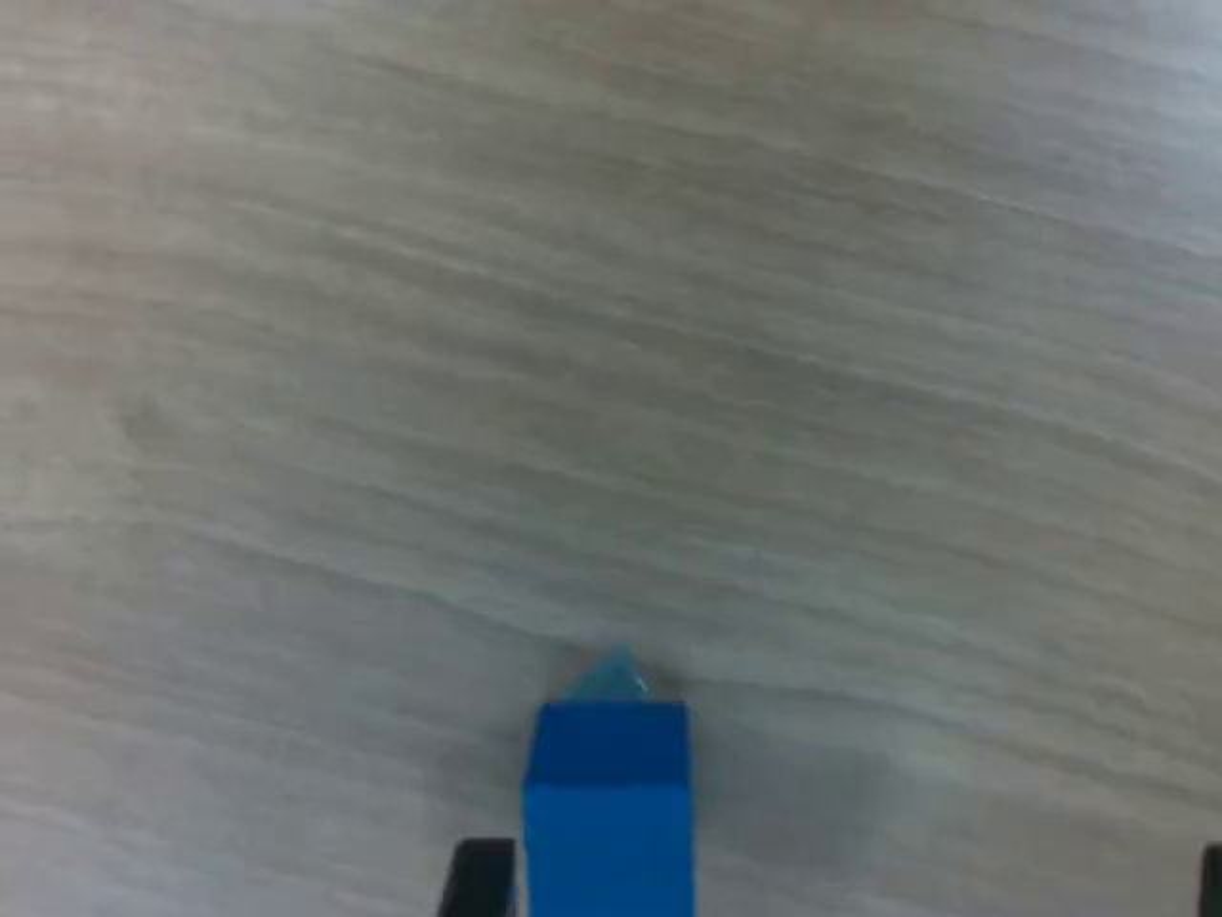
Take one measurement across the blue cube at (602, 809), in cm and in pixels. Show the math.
Actual span: about 2.5 cm
Edges: (524, 809), (692, 809)
Span in pixels = 692 - 524 = 168 px
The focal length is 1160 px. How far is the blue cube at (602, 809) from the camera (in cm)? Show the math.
Distance = focal length * actual span / span in pixels = 1160 * 2.5 / 168 = 17.3 cm
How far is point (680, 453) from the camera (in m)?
0.188
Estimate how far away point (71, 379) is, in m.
0.189
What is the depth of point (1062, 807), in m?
0.201
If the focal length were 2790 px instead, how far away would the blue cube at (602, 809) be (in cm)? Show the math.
Distance = focal length * actual span / span in pixels = 2790 * 2.5 / 168 = 41.5 cm
